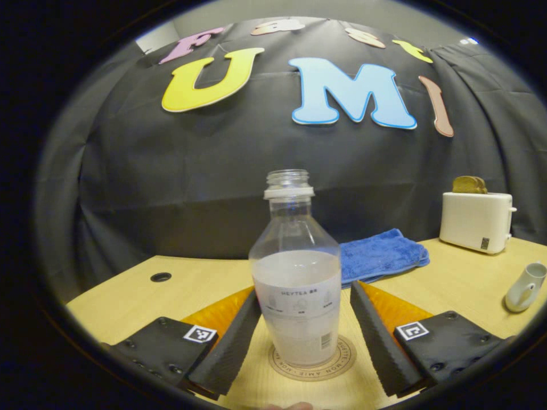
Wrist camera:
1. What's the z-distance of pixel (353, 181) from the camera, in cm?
roughly 42.1cm
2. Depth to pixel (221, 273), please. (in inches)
roughly 16.0in
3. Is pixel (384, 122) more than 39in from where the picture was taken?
no
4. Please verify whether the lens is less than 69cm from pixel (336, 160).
yes
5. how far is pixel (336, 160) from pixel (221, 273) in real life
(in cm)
roughly 42.4cm
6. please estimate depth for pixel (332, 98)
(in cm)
roughly 40.4cm
